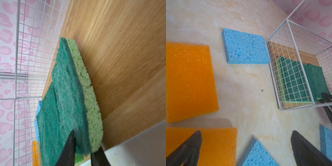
How much reach is still needed along the approach axis to get level with the orange sponge located at (216, 143) in millimetres?
Answer: About 24 millimeters.
Which way in the onboard image, up or down, gets the tool pointing at the orange sponge located at (216, 143)?
Answer: Down.
How much lateral travel brings the tool tip in line with the orange sponge located at (216, 143) in millimetres?
Answer: Left 41 millimeters.
